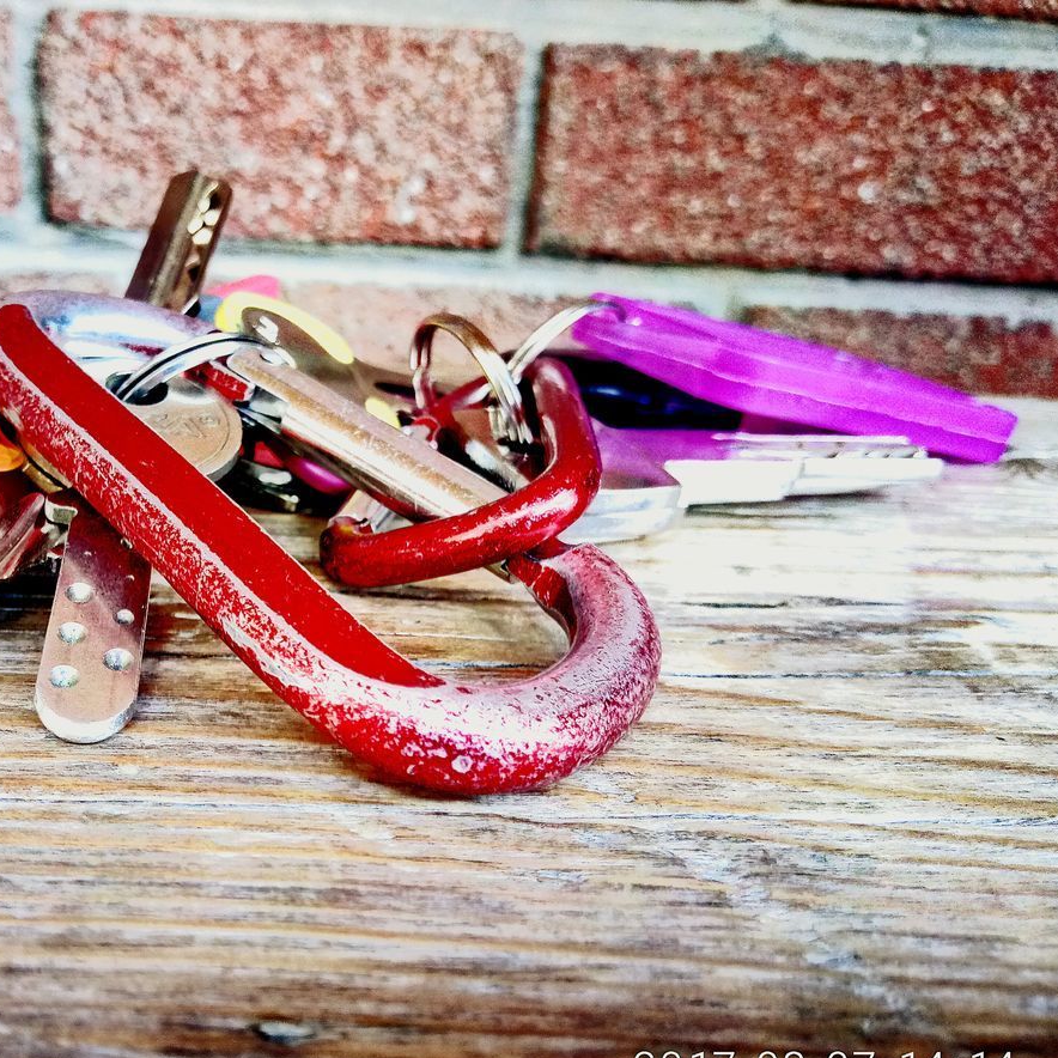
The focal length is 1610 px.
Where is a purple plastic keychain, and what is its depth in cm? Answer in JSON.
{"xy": [791, 377], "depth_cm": 21.1}
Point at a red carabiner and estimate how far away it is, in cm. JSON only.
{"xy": [308, 618], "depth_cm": 15.1}
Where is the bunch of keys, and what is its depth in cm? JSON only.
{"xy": [146, 496], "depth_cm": 16.3}
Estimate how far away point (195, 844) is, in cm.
14.6
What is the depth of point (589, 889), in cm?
14.3
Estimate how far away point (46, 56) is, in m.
0.261
